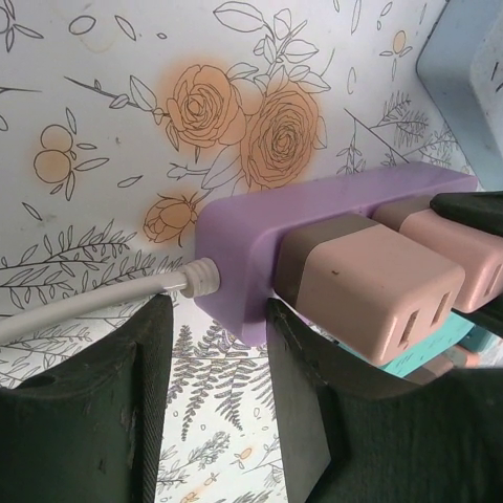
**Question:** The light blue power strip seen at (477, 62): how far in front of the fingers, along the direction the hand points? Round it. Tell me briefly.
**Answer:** About 10 cm.

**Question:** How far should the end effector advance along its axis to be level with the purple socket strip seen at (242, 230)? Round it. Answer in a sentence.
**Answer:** That'd be 1 cm.

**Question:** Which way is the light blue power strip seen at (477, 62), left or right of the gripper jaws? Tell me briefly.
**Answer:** Right.

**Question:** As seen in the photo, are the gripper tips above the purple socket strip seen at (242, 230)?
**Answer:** No.

